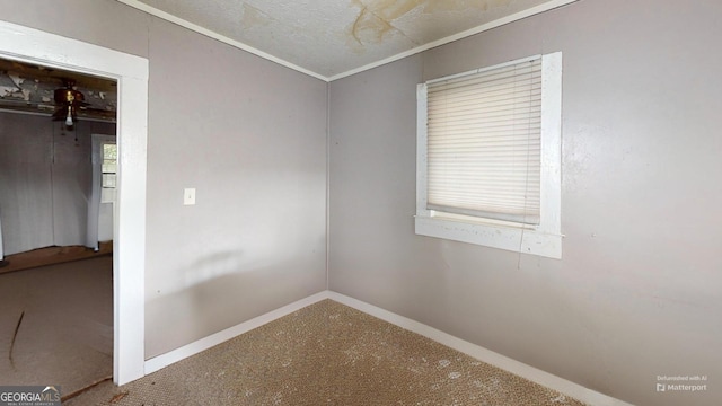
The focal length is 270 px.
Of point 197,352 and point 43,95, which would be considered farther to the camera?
point 43,95

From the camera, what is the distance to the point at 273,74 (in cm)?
242

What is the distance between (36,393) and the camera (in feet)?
5.27

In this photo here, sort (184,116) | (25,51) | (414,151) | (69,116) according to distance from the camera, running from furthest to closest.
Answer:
(69,116), (414,151), (184,116), (25,51)

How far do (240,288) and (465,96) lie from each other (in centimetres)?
231

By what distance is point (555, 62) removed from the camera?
63.6 inches

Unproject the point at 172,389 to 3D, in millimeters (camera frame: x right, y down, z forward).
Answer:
(-1138, 1125, 1653)

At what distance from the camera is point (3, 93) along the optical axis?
3186mm

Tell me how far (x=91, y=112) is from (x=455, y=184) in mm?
5376

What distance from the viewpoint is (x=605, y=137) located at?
1.49m

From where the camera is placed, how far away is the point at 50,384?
167 centimetres

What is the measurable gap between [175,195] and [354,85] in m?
1.81

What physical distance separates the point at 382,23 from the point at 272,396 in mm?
2463

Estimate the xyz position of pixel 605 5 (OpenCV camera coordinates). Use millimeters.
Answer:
(1311, -1062, 1473)

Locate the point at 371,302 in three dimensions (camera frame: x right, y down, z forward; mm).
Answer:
(103, 957, 2631)

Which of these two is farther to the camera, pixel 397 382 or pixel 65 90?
pixel 65 90

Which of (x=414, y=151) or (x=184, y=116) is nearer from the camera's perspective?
(x=184, y=116)

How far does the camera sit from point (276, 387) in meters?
1.69

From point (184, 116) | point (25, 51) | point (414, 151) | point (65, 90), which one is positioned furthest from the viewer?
point (65, 90)

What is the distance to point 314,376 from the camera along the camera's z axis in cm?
179

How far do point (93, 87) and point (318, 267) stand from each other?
3.23 meters

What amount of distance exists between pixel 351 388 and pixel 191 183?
1743mm

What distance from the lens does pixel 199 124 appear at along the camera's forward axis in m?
1.97
